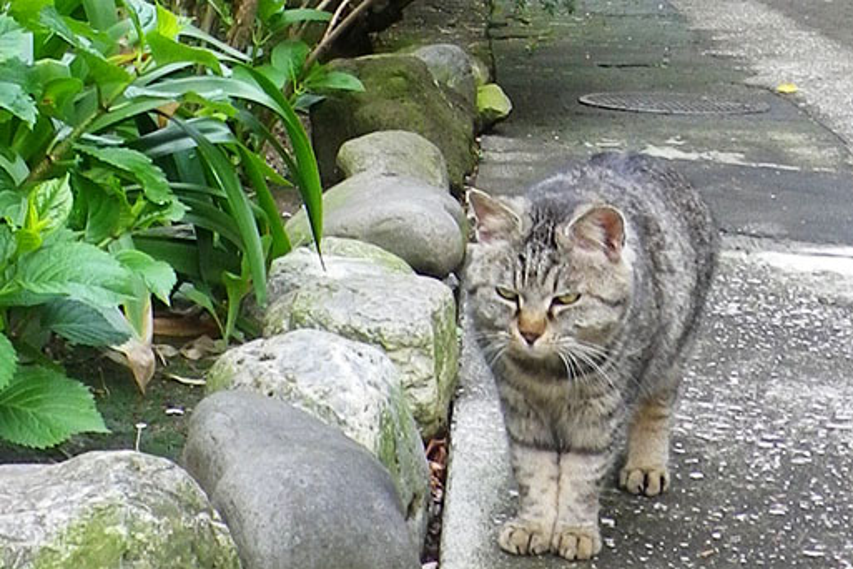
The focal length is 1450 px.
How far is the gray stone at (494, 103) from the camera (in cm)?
805.5
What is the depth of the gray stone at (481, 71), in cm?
868.8
